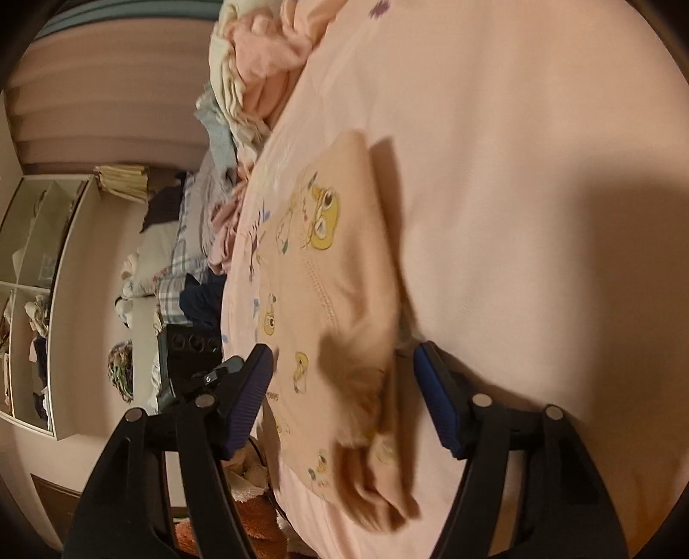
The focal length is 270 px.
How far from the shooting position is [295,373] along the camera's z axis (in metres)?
0.165

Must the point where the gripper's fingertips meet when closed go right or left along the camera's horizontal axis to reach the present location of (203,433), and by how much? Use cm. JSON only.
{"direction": "left", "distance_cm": 3.9}

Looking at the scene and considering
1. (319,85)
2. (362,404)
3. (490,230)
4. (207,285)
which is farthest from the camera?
(207,285)

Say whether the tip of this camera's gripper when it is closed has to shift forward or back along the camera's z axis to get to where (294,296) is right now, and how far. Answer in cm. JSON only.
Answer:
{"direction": "forward", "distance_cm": 3.9}

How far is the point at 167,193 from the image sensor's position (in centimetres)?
130.6

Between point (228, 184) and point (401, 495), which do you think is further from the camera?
point (228, 184)

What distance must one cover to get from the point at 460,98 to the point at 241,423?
152 millimetres

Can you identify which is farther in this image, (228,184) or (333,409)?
(228,184)

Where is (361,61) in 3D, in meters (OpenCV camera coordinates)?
(0.013, -0.184, 0.165)

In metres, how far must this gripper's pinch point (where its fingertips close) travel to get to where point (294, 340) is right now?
0.052

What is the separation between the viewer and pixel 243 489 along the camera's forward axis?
0.229 meters

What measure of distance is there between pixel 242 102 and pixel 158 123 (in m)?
1.319

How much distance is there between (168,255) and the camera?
1184mm

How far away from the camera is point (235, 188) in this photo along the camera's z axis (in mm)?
633

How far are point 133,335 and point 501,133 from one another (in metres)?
1.609

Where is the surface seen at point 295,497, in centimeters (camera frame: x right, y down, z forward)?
(-5.6, 24.1, 21.6)

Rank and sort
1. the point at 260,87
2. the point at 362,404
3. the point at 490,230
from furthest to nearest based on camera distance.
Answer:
the point at 260,87, the point at 362,404, the point at 490,230

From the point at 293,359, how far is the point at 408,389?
8.6 cm

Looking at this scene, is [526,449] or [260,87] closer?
[526,449]

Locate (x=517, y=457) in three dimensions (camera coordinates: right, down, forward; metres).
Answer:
(0.059, 0.061, 0.061)

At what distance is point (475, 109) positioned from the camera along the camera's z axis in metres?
0.080

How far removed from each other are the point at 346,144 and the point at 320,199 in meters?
0.034

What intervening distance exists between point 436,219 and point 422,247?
0.044 ft

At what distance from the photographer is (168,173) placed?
56.07 inches

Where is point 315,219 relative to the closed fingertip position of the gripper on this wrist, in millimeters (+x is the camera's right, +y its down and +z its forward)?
(-18, -71, 14)

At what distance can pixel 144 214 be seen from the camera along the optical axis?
1.398 metres

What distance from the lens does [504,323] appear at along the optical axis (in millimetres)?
75
